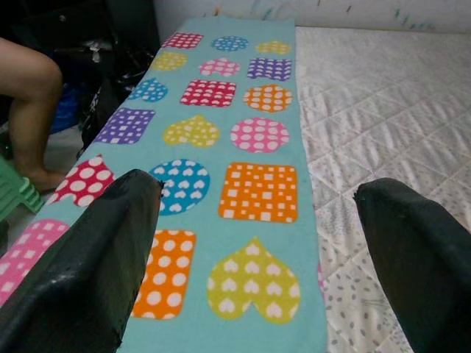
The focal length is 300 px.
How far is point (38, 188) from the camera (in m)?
1.033
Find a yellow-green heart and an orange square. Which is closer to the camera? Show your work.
Yellow-green heart: pixel (251, 276), depth ~ 43.3 cm
Orange square: pixel (259, 191), depth ~ 55.4 cm
Depths: 43.3 < 55.4
Closer to the camera: yellow-green heart
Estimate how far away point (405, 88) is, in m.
0.846
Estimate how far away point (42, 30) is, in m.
1.014
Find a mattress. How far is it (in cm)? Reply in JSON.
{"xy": [385, 95], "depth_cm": 81.9}
